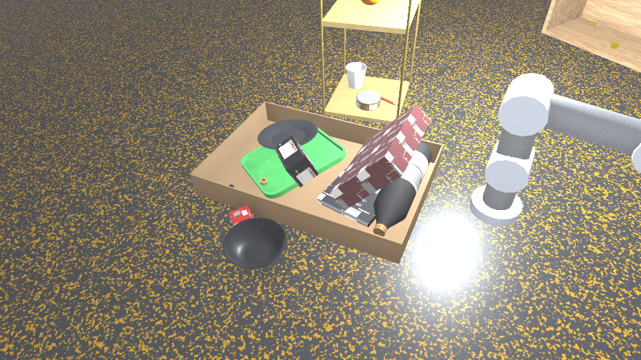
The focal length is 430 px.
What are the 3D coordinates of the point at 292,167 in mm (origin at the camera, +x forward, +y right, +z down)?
(1088, -72, -32)

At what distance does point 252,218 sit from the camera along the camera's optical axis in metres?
1.07

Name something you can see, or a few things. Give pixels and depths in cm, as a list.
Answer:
- cup (355, 74): 153.1 cm
- plate (285, 130): 133.8 cm
- bottle (400, 192): 105.8 cm
- bowl (255, 243): 106.9 cm

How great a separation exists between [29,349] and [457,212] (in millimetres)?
1034

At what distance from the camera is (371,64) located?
175.0cm

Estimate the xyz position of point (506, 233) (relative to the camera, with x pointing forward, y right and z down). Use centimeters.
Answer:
(107.5, 46.9, 13.5)

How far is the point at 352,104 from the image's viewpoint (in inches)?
59.24

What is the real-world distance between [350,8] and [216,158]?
2.057ft

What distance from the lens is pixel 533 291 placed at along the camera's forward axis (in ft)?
3.12

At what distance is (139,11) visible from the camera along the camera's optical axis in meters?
2.25

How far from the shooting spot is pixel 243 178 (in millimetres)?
1252

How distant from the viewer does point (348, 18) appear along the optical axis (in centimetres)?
127.4

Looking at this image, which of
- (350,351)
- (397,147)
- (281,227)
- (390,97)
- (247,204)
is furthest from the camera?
(390,97)

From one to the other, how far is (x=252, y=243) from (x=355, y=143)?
0.49m

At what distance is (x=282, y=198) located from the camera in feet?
3.88

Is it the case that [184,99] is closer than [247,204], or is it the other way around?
[247,204]

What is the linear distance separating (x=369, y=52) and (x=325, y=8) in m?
0.54

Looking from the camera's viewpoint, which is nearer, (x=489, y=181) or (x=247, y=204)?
(x=489, y=181)
